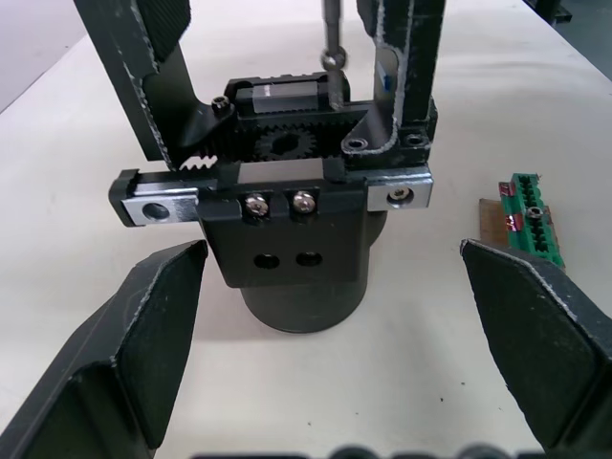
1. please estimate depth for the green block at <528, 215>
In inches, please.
5.2 in.
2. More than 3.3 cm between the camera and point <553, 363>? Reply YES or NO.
YES.
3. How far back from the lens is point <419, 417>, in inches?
4.1 in.
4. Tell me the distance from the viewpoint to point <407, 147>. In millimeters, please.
80 mm.
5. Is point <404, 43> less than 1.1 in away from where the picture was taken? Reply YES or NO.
NO.
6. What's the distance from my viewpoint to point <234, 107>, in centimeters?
10.3 cm.
